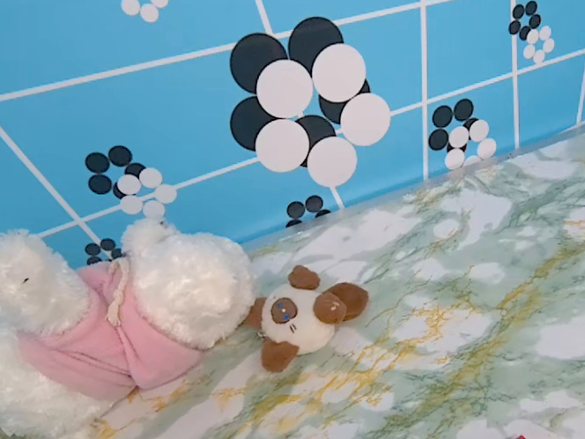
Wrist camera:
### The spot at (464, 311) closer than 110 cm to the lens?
yes

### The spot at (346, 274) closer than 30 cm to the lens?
no

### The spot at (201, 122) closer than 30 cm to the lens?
no

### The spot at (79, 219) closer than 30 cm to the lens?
no

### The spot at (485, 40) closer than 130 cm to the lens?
yes

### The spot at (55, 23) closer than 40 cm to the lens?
no

